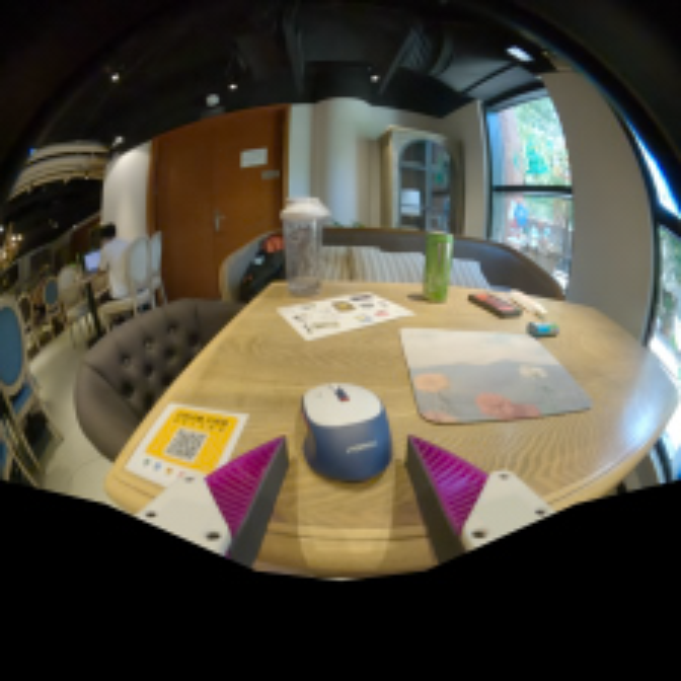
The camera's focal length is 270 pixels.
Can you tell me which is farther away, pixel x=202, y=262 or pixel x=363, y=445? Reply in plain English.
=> It would be pixel x=202, y=262.
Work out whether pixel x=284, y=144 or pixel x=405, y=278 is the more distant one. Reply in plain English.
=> pixel x=284, y=144
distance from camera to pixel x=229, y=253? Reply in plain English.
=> Roughly 9.4 feet from the viewpoint.
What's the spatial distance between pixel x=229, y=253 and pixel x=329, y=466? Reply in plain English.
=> Just about 10.5 feet.
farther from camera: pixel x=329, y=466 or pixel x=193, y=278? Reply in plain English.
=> Pixel x=193, y=278 lies farther out.
